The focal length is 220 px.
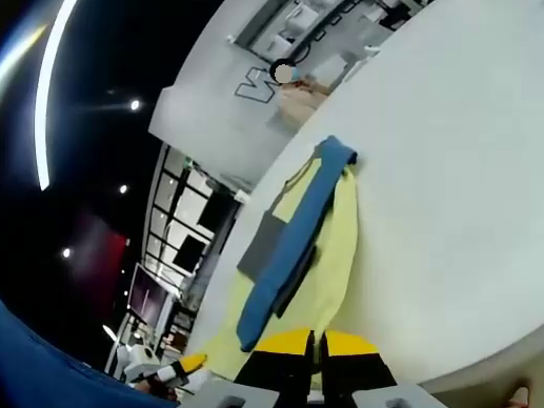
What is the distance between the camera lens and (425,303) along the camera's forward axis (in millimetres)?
95

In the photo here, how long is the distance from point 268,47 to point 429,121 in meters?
2.25

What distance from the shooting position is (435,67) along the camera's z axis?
0.735 feet

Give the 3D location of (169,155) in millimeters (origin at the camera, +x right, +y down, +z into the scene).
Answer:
(-1922, -943, 3829)

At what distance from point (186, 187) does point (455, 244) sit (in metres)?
4.43

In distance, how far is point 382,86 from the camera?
0.40m

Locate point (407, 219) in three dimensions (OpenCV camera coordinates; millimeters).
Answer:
(103, 10, 149)

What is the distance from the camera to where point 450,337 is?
2.67 inches

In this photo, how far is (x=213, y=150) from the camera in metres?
2.97

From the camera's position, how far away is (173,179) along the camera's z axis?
4093 millimetres

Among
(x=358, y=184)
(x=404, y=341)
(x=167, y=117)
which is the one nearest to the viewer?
(x=404, y=341)

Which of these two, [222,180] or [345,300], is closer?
[345,300]

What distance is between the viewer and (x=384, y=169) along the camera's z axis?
8.65 inches

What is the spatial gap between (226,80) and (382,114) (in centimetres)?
262.2

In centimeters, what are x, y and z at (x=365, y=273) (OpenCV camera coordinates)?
(7.4, 5.5, 16.0)

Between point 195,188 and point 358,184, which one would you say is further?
point 195,188

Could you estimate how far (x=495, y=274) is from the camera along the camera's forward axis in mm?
63

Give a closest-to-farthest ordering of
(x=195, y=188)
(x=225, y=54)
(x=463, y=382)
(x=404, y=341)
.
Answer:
(x=463, y=382) → (x=404, y=341) → (x=225, y=54) → (x=195, y=188)

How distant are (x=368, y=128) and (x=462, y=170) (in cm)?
23.6

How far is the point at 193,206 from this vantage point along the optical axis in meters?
4.35

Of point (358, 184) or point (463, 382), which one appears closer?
point (463, 382)

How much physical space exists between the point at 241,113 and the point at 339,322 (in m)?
2.81

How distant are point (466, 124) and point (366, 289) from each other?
0.17 meters
